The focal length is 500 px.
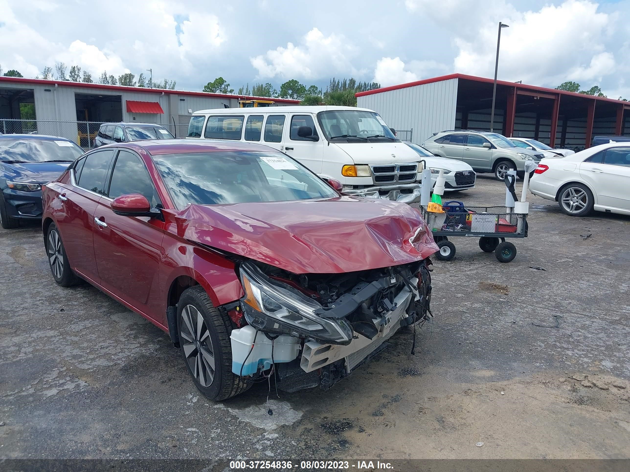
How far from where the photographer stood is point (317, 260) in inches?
117

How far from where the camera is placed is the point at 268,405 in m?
3.31

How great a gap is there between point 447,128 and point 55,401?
24870 mm

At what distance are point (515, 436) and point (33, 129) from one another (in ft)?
111

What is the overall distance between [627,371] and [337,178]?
5.96 metres

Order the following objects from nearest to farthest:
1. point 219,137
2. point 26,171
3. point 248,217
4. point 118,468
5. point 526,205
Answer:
point 118,468
point 248,217
point 526,205
point 26,171
point 219,137

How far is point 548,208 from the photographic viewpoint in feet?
39.6

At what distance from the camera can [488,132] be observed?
60.2 feet

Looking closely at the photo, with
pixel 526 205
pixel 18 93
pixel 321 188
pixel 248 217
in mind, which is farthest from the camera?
pixel 18 93

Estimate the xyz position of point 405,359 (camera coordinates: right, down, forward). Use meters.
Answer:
(0.73, 0.99, 4.01)

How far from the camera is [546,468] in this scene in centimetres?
271

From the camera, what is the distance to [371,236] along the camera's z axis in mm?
3316

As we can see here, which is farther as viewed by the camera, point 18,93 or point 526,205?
point 18,93

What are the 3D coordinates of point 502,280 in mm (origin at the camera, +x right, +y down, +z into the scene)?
(2309, 544, 6180)

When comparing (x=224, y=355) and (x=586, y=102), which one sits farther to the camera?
(x=586, y=102)

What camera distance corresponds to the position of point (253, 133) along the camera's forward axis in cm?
1078

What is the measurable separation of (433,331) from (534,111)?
41.6m

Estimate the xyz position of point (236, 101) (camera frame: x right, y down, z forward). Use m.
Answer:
(-5.79, -9.93, 36.91)

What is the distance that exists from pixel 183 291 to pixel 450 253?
4.54 m

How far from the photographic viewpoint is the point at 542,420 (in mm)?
3170

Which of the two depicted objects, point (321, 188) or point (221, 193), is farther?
point (321, 188)

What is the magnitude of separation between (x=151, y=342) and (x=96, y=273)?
3.17ft

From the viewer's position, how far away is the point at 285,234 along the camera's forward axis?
3.12m
